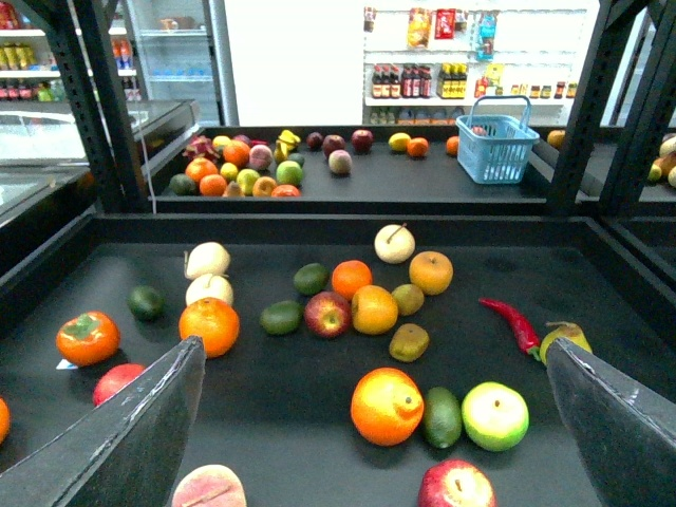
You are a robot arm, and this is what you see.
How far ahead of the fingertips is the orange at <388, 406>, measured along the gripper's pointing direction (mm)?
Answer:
279 millimetres
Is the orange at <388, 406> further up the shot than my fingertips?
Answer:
no
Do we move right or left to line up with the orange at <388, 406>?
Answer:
right
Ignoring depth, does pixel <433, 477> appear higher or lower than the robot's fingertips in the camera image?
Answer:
lower
